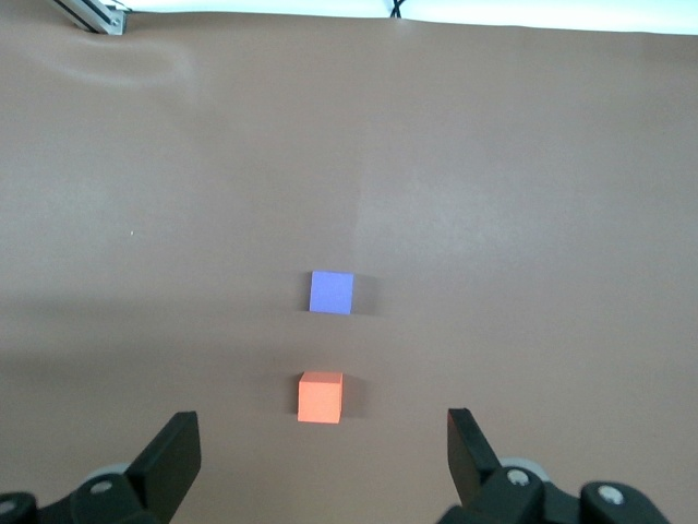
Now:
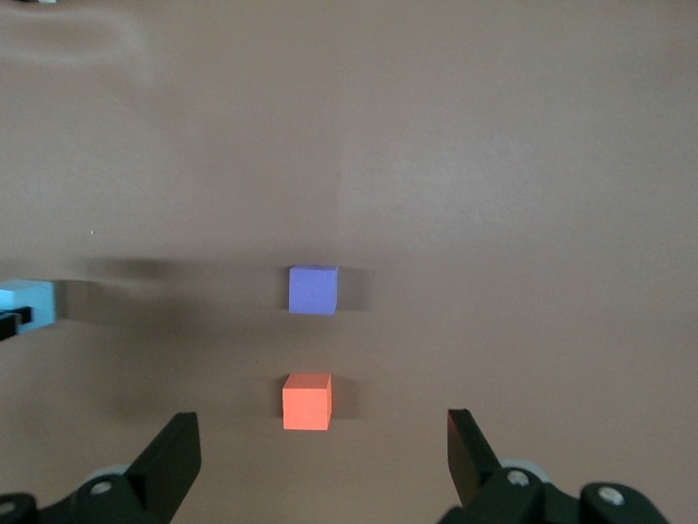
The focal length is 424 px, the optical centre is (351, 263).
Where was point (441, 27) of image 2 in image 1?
[452, 71]
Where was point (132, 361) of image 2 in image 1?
[158, 354]
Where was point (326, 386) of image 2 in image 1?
[339, 382]
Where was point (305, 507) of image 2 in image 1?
[311, 502]
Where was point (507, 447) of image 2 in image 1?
[507, 446]
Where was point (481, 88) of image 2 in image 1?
[486, 123]
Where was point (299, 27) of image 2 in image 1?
[330, 64]
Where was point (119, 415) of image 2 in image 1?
[140, 405]
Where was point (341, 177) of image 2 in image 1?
[361, 194]
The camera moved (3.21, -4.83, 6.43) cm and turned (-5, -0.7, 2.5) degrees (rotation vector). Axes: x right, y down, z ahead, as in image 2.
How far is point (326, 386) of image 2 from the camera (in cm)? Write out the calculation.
Same point in image 1: (339, 382)
Lens distortion: small
With the camera's turn undone = (339, 382) rotated by (5, 0.7, -2.5) degrees = (349, 343)
Disparity in y = 343 − 386 = -43 px
Pixels from centre = 343 − 263 = 80 px
Depth = (focal length × move down − pixels from centre × move ahead) ÷ disparity = (424 × (-4.83) − 80 × 6.43) ÷ (-43) = (-2047.92 − 514.4) ÷ (-43) = -2562.32 ÷ (-43) = 59.6 cm
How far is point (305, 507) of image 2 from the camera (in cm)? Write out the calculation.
Same point in image 1: (311, 502)
Lens distortion: small
With the camera's turn undone = (311, 502) rotated by (5, 0.7, -2.5) degrees = (327, 457)
Disparity in y = 457 − 507 = -50 px
Pixels from centre = 457 − 263 = 194 px
Depth = (focal length × move down − pixels from centre × move ahead) ÷ disparity = (424 × (-4.83) − 194 × 6.43) ÷ (-50) = (-2047.92 − 1247.42) ÷ (-50) = -3295.34 ÷ (-50) = 65.9 cm
